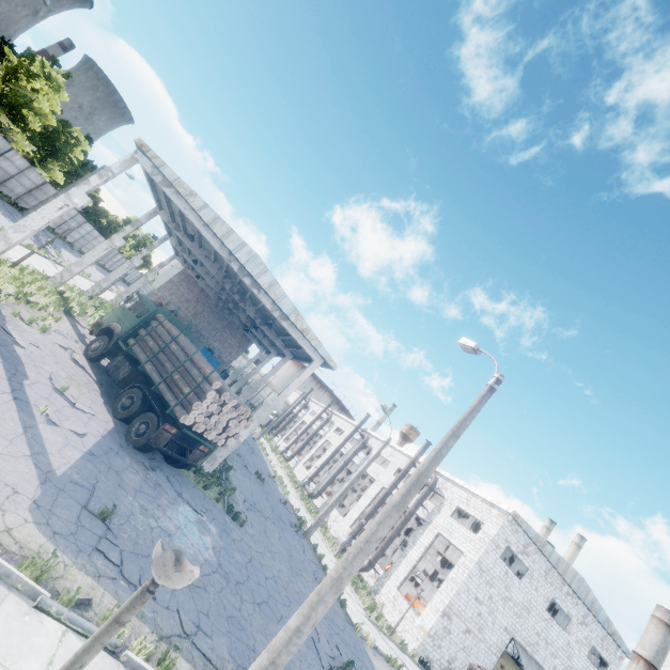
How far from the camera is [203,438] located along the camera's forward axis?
13.1 metres

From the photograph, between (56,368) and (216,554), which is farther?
(56,368)

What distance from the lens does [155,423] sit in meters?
12.0

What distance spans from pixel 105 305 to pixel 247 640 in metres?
28.9

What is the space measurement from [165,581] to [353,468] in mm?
76724

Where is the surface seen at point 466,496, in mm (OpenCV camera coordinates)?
(10640, 13079, 27942)

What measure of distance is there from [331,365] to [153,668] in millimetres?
13531

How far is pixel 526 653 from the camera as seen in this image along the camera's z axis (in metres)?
24.5

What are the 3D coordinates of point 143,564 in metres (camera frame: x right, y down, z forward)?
(-4.27, 5.11, 7.63)

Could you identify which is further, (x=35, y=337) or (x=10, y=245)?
(x=10, y=245)

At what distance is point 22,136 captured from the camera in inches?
1274

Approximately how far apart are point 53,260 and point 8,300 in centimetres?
1837

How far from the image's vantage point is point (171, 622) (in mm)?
6961

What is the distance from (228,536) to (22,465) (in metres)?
7.87

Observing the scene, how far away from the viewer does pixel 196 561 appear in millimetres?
9532

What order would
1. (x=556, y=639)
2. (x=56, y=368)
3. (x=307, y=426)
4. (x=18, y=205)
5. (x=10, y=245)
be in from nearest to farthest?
(x=56, y=368) → (x=10, y=245) → (x=556, y=639) → (x=18, y=205) → (x=307, y=426)

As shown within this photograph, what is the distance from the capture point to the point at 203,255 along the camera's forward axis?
75.9 feet

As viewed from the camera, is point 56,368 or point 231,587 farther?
point 56,368

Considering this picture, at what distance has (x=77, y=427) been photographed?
9777 mm

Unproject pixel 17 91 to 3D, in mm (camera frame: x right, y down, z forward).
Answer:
(-23028, -17675, 24496)

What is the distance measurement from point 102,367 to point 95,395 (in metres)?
3.83

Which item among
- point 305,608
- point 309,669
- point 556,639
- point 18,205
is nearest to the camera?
point 305,608

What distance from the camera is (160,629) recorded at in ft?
21.6
